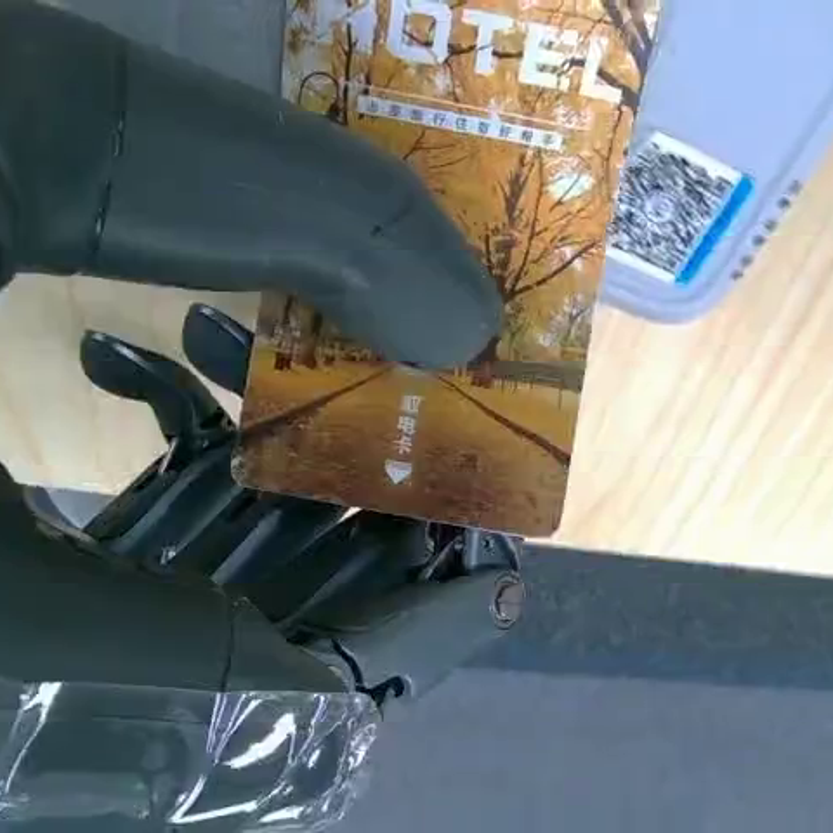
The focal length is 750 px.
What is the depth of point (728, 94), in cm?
11.7
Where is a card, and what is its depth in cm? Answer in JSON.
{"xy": [490, 85], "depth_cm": 11.1}
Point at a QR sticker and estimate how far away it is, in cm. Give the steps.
Pixel: (679, 186)
Edges: (640, 267), (697, 152)
Size in the image = √((697 - 640)² + (267 - 152)²) = 128 px
Physical size ≈ 2.1 cm
Distance from the camera = focal length · physical size / size in the image = 750 · 2.1 / 128 = 12.3 cm
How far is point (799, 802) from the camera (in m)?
2.07
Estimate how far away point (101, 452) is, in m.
0.20
